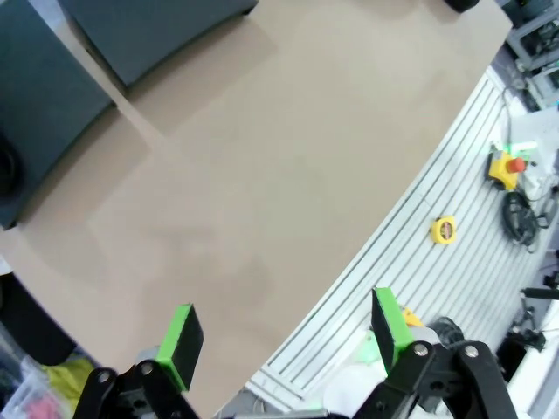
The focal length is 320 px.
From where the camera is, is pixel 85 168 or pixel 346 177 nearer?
pixel 85 168

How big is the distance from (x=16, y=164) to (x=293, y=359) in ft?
1.824

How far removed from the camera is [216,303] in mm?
403

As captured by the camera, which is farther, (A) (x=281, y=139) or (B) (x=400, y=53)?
(B) (x=400, y=53)

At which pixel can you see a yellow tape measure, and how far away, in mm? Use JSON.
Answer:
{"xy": [445, 229], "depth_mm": 641}

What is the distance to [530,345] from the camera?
0.617 meters

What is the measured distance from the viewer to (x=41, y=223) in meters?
0.348

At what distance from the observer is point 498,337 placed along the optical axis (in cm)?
70.3

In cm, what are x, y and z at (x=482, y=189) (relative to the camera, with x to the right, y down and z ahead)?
(51.1, -6.4, 69.9)

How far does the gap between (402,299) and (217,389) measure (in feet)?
1.378

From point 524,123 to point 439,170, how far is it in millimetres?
336

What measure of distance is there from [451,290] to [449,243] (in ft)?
0.393

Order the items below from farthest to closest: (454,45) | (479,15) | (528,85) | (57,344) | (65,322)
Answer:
(528,85), (57,344), (479,15), (454,45), (65,322)

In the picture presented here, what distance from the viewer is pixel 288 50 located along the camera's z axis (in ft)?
1.457

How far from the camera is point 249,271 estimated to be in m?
0.415

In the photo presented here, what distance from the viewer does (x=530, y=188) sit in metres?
0.729

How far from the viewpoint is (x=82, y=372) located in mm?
1007

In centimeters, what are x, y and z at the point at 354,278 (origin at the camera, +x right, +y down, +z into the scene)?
(14.0, 12.5, 60.2)
